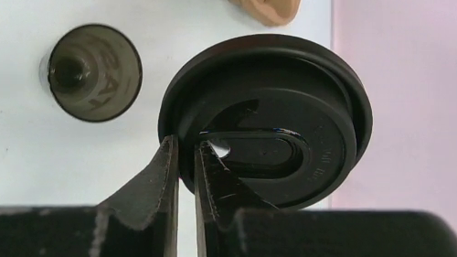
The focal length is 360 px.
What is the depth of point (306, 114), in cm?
13.1
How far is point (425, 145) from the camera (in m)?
0.58
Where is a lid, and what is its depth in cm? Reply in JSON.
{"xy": [277, 107], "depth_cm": 13.0}
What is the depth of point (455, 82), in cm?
54.3
